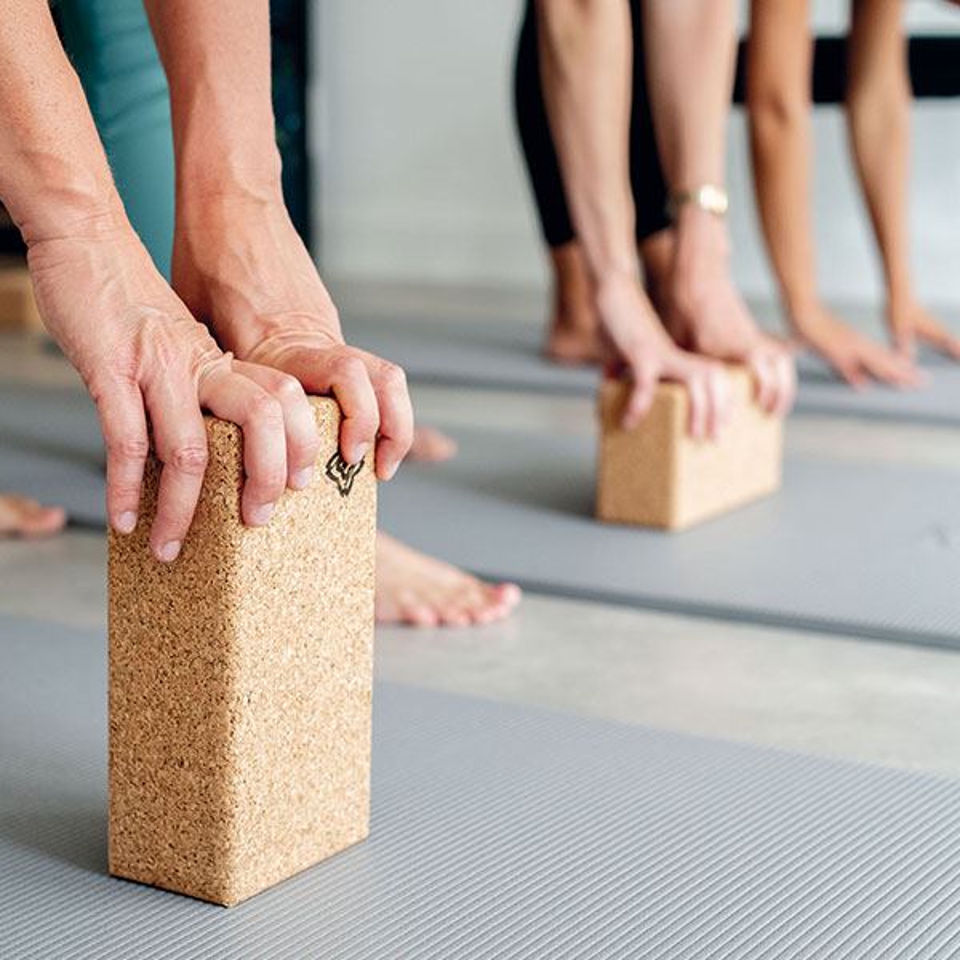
How wide is the second cork yoga block located at (242,682) from the gripper's point of view? Measure in cm. Roughly is fine.
12 centimetres.

Next: overall length of the second cork yoga block located at (242,682). Measure in cm. Roughly is fine.
24 centimetres.

